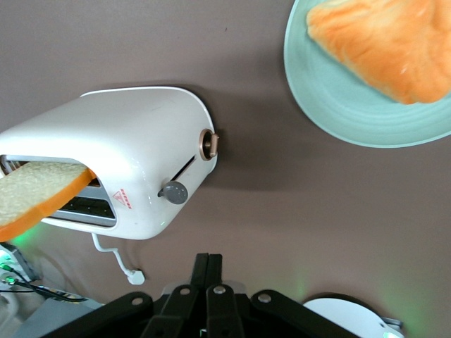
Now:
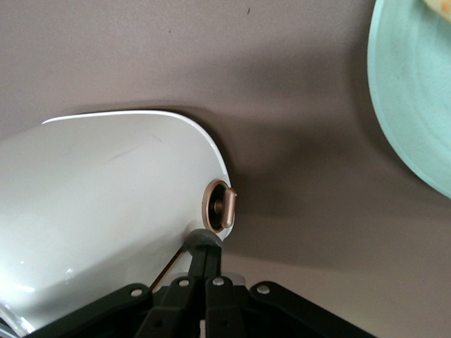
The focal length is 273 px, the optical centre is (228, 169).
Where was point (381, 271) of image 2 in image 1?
[306, 188]
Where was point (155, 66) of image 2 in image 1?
[167, 58]
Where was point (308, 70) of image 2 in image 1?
[259, 64]
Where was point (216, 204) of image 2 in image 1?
[206, 144]
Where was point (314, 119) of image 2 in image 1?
[263, 92]
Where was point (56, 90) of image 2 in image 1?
[91, 72]
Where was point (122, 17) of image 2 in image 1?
[147, 26]
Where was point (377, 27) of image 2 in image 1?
[288, 45]
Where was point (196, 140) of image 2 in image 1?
[194, 105]
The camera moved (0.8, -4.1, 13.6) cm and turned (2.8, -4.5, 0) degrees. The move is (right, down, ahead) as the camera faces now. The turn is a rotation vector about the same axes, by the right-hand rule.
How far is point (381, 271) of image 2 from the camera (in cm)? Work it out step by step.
Match in image 1: (306, 188)
Lens distortion: small
Corrected for the turn = (306, 188) rotated by (-2.8, 4.5, 0) degrees = (330, 202)
Shift in y = 202 - 271 = -69 px
Pixels from centre = 202 - 169 = 33 px
Depth = (focal length × move down - pixels from centre × move ahead) / shift = (273 × (-4.1) - 33 × 13.6) / (-69) = (-1119.3 - 448.8) / (-69) = -1568.1 / (-69) = 22.7 cm
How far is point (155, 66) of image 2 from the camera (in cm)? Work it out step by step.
Match in image 1: (167, 58)
Lens distortion: small
Corrected for the turn = (167, 58) rotated by (-2.8, 4.5, 0) degrees = (190, 75)
Shift in x = 190 - 155 = 35 px
Pixels from centre = 190 - 228 = -38 px
Depth = (focal length × move right - pixels from centre × move ahead) / shift = (273 × 0.8 - (-38) × 13.6) / 35 = (218.4 - (-516.8)) / 35 = 735.2 / 35 = 21.0 cm
